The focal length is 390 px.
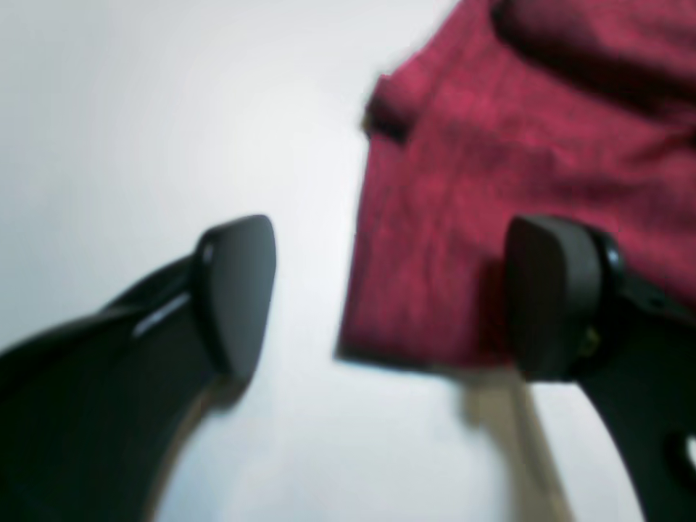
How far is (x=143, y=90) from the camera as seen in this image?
0.16 m

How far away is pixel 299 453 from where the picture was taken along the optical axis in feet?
0.34

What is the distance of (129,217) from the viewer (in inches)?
5.27

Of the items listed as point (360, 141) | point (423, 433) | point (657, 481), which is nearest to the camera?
point (657, 481)

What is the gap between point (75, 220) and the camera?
133mm

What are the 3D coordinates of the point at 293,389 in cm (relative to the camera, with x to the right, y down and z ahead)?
(-1.5, 3.5, 11.0)

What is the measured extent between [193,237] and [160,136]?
0.146ft

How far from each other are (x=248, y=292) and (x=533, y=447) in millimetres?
87

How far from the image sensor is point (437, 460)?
0.10 m

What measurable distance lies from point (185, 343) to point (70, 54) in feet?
0.50

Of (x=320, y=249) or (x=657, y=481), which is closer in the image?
(x=657, y=481)

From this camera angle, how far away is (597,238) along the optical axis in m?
0.07

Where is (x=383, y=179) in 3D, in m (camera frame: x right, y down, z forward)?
(0.013, -0.028, 0.135)

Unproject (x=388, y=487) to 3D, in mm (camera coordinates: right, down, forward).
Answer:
(11, 58, 99)

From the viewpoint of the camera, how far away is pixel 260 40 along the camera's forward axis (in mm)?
173

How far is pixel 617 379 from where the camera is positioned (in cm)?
6.8

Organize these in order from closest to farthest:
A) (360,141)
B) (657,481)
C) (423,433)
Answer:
(657,481)
(423,433)
(360,141)

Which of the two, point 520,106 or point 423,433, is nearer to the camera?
point 423,433

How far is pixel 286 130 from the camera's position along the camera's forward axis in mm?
152

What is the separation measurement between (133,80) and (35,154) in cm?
4.4

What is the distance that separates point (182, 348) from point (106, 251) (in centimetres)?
7.0

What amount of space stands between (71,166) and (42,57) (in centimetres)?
5.8

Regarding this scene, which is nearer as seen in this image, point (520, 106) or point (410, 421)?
point (410, 421)
